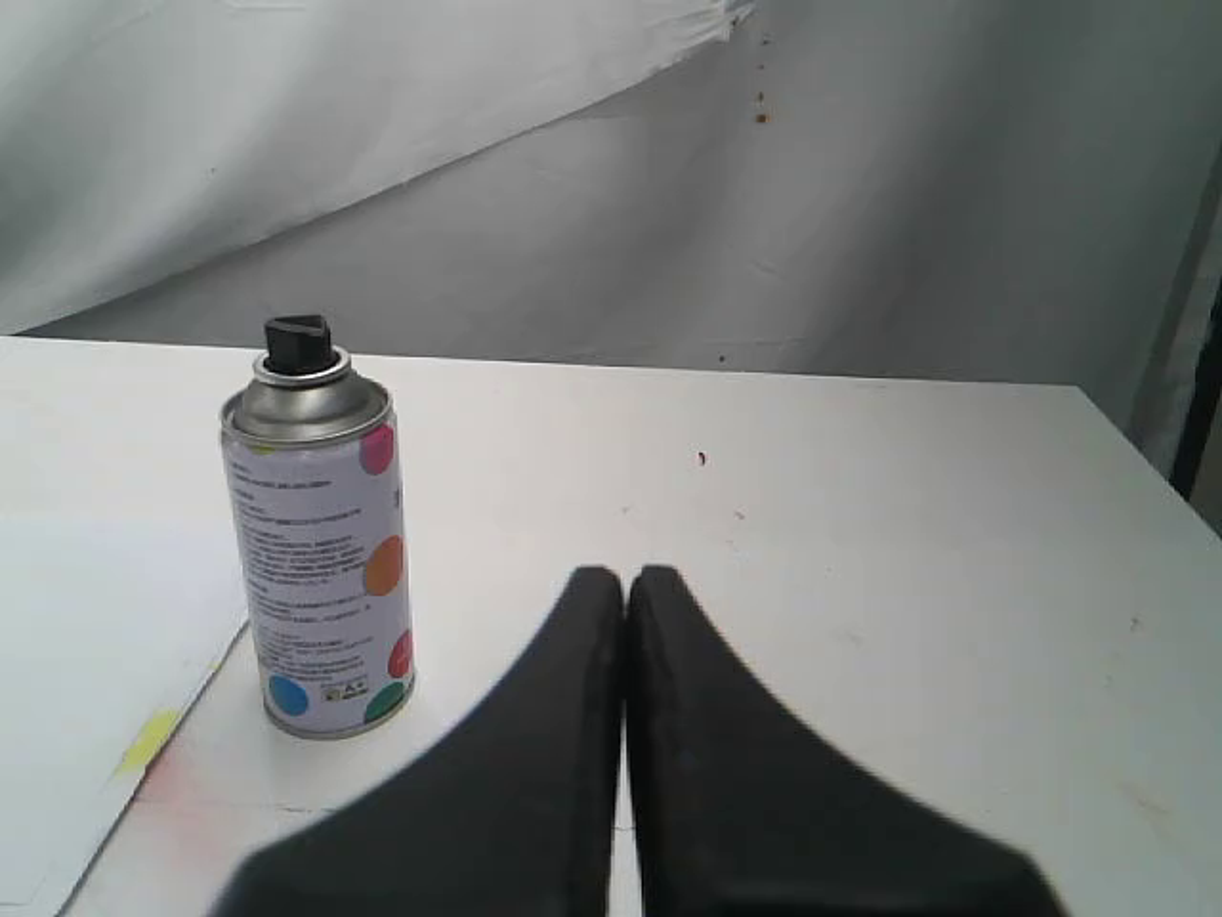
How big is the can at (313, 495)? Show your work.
Physical size ≈ 16.5 cm
Edge pixels: (297, 315), (336, 738)
Size in the image = √((336 - 297)² + (738 - 315)²) = 425 px
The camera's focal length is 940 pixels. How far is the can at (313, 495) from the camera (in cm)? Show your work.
Distance from the camera = focal length · physical size / size in the image = 940 · 16.5 / 425 = 36.5 cm
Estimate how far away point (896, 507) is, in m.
0.55
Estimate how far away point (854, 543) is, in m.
0.51
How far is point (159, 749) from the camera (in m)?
0.36
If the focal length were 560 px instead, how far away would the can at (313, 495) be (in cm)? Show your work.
Distance from the camera = focal length · physical size / size in the image = 560 · 16.5 / 425 = 21.7 cm
